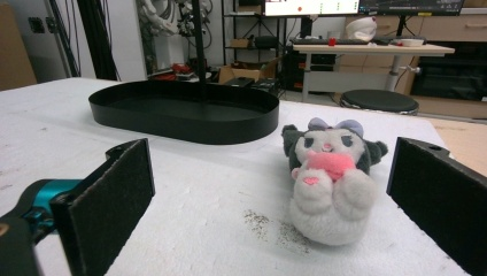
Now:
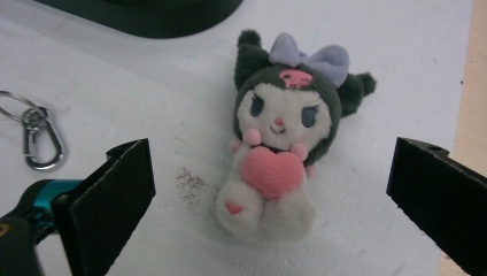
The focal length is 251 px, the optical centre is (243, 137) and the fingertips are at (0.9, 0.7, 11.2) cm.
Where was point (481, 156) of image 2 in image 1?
out of view
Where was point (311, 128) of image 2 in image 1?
[351, 146]
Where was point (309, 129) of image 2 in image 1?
[350, 147]
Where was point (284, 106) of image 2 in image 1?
[328, 136]
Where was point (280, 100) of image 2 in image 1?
[325, 134]
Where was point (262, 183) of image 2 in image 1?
[328, 164]
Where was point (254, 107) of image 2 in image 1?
[306, 143]
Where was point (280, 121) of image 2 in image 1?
[328, 144]
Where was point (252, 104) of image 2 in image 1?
[304, 142]
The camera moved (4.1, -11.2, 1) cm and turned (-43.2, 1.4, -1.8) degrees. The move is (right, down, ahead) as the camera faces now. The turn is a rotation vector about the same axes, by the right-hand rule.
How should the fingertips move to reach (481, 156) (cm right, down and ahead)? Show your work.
Match in image 1: out of view, so can't triangulate
Depth by eye ≈ 17.8 cm
Right of the camera ≈ 17.1 cm
Down from the camera ≈ 1.4 cm
From the fingertips = (right, down, depth) − fingertips = (17.1, 1.4, 17.8) − (0.9, 0.7, 11.2) = (16.2, 0.7, 6.6) cm
Between the fingers? no
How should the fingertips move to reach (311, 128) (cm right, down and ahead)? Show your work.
Match in image 1: (351, 146)
Lens distortion: small
With the camera's turn undone = (351, 146) rotated by (43.2, -1.4, 1.8) degrees = (380, -76)
Shift in y = -76 − 128 = -204 px
Pixels from centre = -76 − 137 = -213 px
Depth = (focal length × move down − pixels from centre × move ahead) ÷ shift = (251 × (-11.2) − (-213) × 1) ÷ (-204) = (-2811.2 − (-213)) ÷ (-204) = -2598.2 ÷ (-204) = 12.7 cm
Right of the camera = (x − centre x) × depth ÷ focal length = (311 − 243) × 12.7 ÷ 251 = 3.4 cm
Down from the camera = (y − centre y) × depth ÷ focal length = (128 − 137) × 12.7 ÷ 251 = -0.5 cm
From the fingertips = (right, down, depth) − fingertips = (3.4, -0.5, 12.7) − (0.9, 0.7, 11.2) = (2.5, -1.2, 1.5) cm
Between the fingers? no
